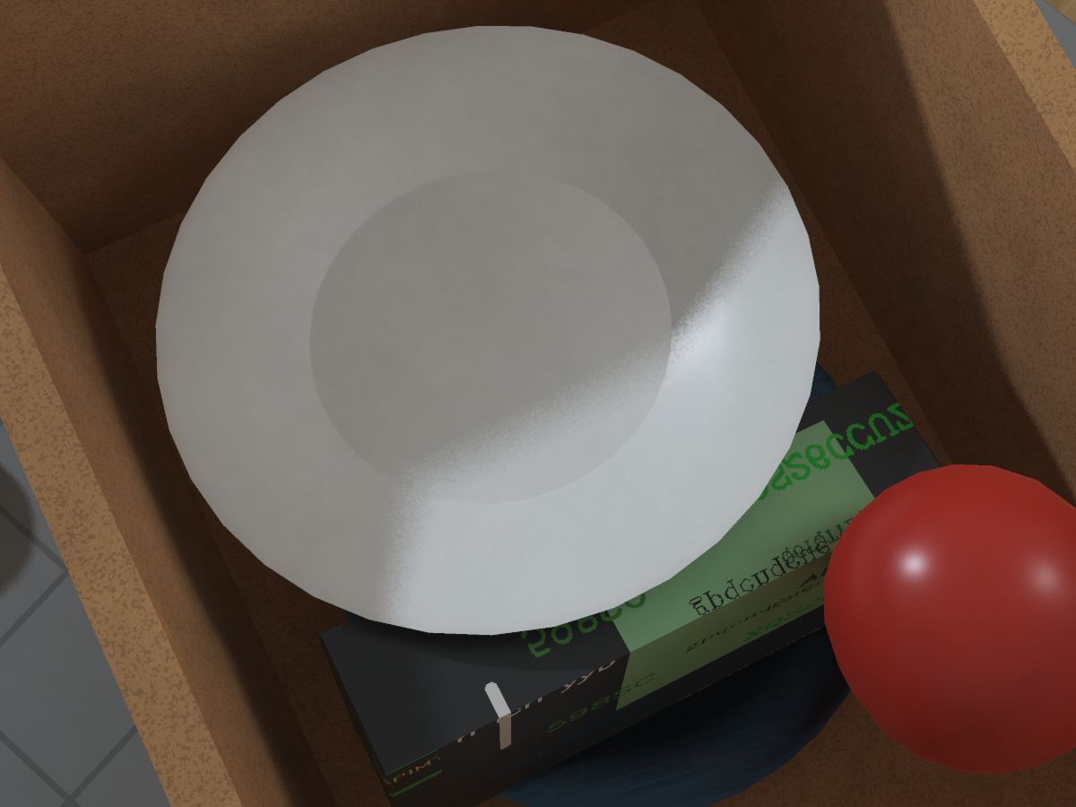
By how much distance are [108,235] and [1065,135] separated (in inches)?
12.17

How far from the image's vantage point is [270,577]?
49.1 centimetres

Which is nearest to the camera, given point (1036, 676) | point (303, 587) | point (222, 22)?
point (1036, 676)

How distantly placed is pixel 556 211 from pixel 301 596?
157mm

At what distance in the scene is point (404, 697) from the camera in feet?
1.211

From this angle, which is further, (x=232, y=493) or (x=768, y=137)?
(x=768, y=137)

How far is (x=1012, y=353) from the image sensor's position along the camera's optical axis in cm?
42.6

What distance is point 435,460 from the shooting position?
402 mm

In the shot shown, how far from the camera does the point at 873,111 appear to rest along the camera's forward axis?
1.443 ft

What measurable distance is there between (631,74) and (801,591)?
153 millimetres

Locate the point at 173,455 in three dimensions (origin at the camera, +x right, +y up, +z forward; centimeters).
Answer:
(-11.9, -1.7, 48.8)

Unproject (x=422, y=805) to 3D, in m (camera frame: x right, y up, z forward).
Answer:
(-0.032, -0.110, 0.410)

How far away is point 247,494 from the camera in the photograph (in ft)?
1.274

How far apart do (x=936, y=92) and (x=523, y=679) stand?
18.9 cm

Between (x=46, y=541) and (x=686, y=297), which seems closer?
(x=686, y=297)

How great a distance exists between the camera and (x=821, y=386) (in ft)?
1.628

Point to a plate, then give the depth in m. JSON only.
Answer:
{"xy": [488, 330], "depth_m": 0.415}

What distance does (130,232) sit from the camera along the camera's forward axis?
51.1cm
